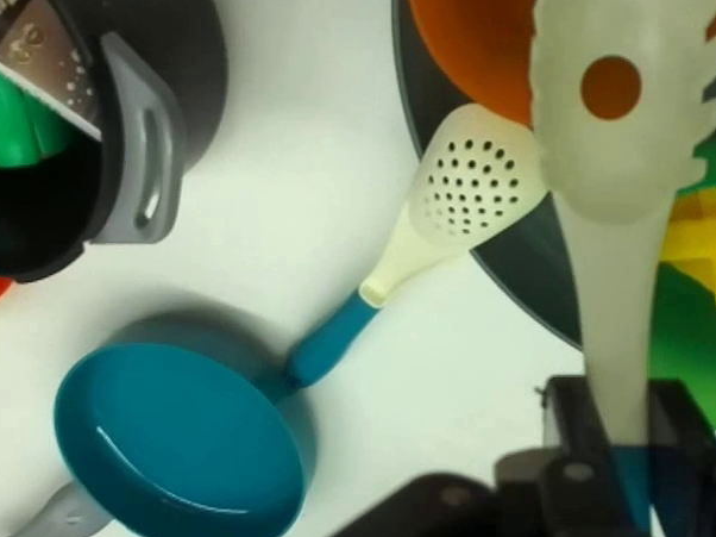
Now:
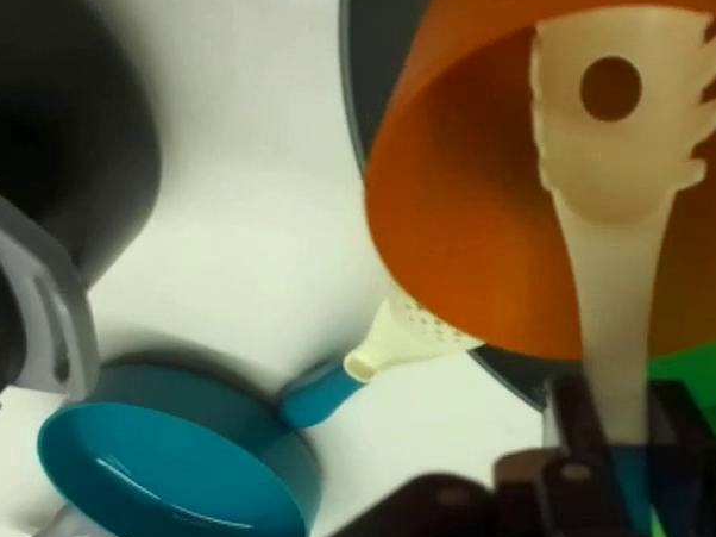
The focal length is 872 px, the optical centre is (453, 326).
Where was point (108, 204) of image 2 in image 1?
[187, 112]
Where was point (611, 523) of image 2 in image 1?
on the gripper
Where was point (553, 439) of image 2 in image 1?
on the gripper
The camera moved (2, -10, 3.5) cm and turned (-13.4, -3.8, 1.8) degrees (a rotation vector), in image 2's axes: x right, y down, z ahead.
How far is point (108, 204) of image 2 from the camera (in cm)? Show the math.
In image 1: (187, 112)
Lens distortion: small
Without the rotation = (187, 112) rotated by (13.4, 3.8, -1.8) degrees = (218, -107)
Disparity in y = -107 − 204 = -311 px
Pixels from centre = -107 − 326 = -433 px
Depth = (focal length × move down − pixels from centre × move ahead) / disparity = (872 × (-10) − (-433) × 3.5) / (-311) = (-8720 − (-1515.5)) / (-311) = -7204.5 / (-311) = 23.2 cm
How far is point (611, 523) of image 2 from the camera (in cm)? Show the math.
In image 1: it moves with the camera, so can't triangulate
Estimated depth ≈ 11.2 cm
